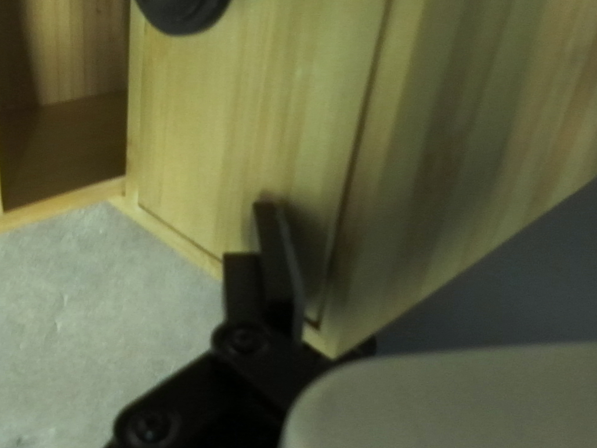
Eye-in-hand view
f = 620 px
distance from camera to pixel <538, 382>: 8.2 cm
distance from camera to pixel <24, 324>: 28.3 cm
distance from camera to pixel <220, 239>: 16.2 cm
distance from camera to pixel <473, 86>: 14.3 cm
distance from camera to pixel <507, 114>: 16.7 cm
